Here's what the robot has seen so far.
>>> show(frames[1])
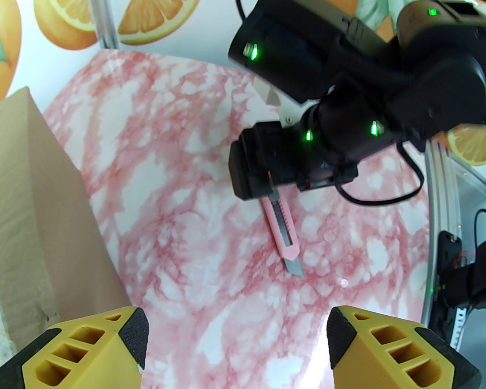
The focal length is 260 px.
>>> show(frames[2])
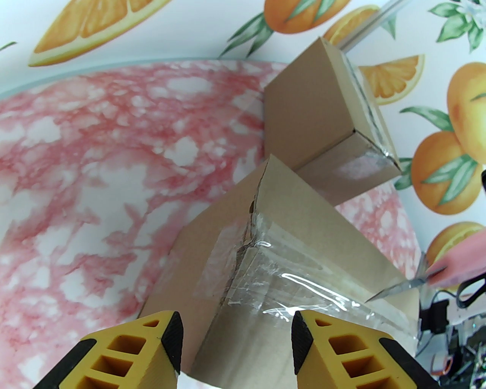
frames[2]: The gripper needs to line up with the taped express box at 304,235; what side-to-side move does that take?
right: 1.9 in
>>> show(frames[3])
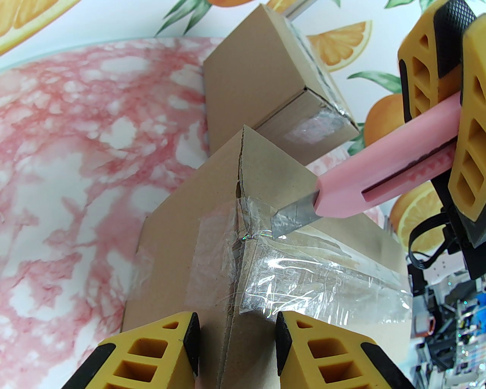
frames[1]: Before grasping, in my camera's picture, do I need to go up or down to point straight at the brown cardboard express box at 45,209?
up
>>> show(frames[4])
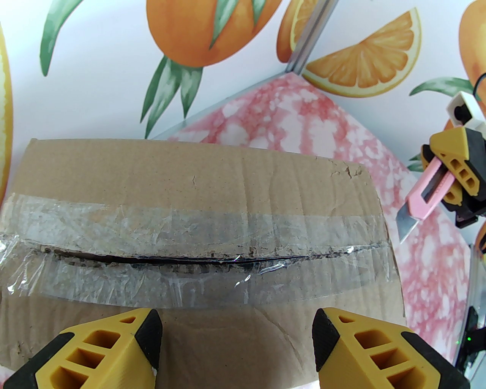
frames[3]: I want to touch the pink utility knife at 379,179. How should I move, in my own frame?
right: 1.8 in, up: 2.3 in, back: 0.2 in
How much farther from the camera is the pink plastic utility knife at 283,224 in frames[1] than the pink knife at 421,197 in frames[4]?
5.8 in
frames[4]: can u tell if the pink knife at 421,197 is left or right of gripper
right
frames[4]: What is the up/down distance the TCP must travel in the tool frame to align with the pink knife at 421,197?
up: 0.5 in
